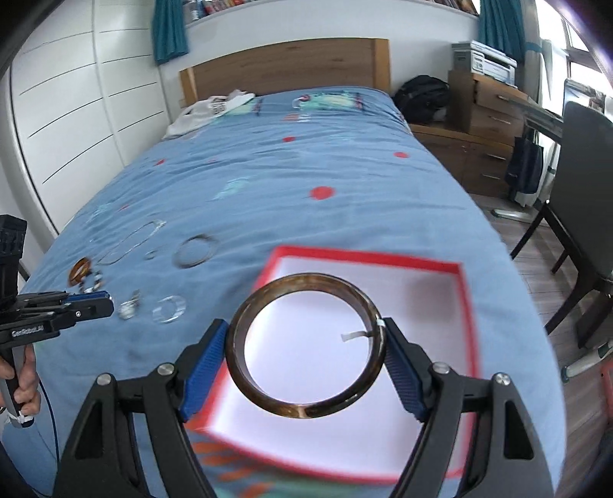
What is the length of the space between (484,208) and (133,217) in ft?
5.738

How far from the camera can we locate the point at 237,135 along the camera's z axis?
82.8cm

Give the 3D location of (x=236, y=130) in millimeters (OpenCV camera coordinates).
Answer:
(-290, -559, 899)

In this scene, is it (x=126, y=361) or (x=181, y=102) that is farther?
(x=181, y=102)

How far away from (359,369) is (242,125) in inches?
44.14

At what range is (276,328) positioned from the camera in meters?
0.235

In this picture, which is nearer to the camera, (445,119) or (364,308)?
(364,308)

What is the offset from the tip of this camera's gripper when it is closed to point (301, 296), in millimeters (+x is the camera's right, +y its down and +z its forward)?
(-3, 6, 129)

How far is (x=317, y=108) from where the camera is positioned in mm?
1022

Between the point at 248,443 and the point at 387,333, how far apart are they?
0.160 meters

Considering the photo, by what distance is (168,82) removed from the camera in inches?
53.11

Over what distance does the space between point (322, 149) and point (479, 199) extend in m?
1.340

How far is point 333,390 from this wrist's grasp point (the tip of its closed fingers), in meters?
0.099

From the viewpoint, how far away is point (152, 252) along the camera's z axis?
348 millimetres

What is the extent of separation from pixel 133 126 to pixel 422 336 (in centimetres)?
200.3

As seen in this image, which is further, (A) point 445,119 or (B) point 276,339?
(A) point 445,119

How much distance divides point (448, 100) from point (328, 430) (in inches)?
65.57

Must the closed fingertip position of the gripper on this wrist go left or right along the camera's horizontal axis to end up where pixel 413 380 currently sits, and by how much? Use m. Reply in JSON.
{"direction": "right", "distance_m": 0.038}

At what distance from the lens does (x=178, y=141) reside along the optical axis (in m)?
1.001

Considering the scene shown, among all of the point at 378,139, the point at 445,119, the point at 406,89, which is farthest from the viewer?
the point at 445,119

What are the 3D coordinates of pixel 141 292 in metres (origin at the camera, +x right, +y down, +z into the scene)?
(-0.236, 0.051, 0.282)

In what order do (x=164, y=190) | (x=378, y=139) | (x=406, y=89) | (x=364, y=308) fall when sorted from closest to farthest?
(x=364, y=308), (x=164, y=190), (x=378, y=139), (x=406, y=89)

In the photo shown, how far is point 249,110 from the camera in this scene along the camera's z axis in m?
1.123

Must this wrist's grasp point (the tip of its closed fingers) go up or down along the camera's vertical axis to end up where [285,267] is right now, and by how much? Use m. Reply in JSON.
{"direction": "up", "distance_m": 0.026}

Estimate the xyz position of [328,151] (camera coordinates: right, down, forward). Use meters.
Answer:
(0.068, -0.285, 0.580)

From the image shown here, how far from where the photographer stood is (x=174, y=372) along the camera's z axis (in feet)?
0.223

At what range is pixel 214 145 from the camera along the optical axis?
0.776m
